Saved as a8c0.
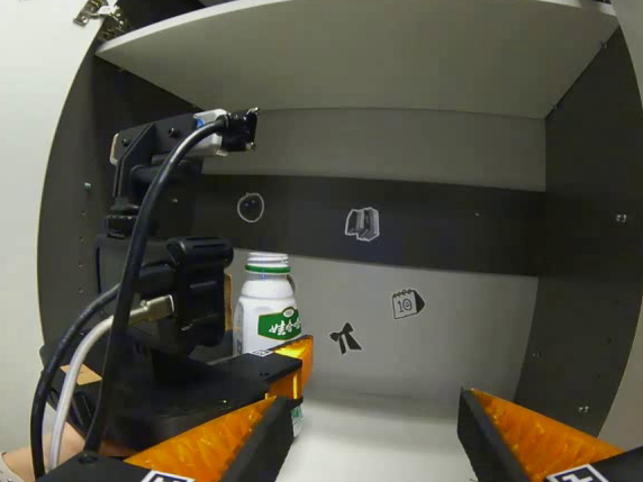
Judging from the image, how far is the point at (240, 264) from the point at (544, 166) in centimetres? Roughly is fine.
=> Approximately 43 cm
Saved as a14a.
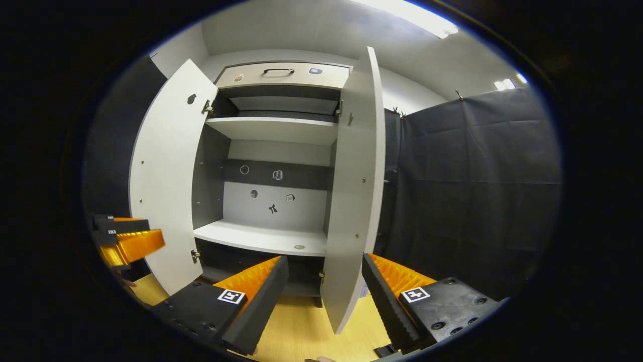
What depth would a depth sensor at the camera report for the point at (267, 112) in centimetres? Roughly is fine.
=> Approximately 69 cm
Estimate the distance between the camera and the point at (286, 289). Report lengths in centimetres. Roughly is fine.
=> Approximately 50 cm
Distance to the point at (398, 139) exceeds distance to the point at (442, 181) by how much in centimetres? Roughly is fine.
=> Approximately 33 cm
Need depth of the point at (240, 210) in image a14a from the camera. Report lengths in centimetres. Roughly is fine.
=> Approximately 67 cm
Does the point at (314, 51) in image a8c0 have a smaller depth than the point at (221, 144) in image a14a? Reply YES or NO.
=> YES
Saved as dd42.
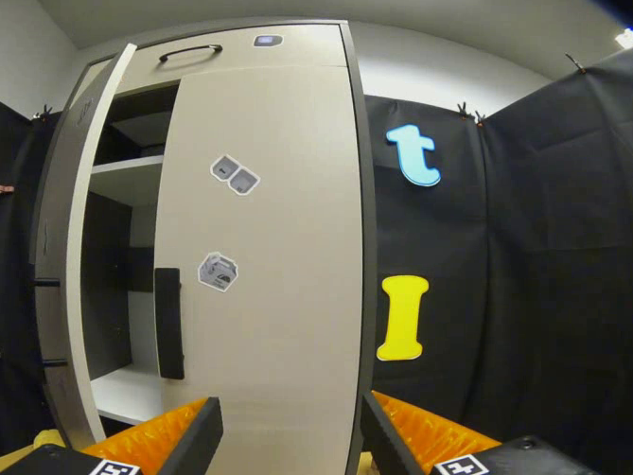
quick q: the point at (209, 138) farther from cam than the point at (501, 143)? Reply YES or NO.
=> NO
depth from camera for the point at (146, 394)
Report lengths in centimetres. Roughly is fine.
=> Approximately 42 cm
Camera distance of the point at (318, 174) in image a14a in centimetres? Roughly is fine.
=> Approximately 72 cm
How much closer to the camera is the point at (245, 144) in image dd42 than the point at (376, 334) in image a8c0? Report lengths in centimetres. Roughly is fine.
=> 11 cm
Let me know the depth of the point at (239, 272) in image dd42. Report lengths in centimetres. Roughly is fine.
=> Approximately 30 cm
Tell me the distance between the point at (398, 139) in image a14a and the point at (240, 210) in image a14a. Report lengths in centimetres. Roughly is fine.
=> Approximately 124 cm
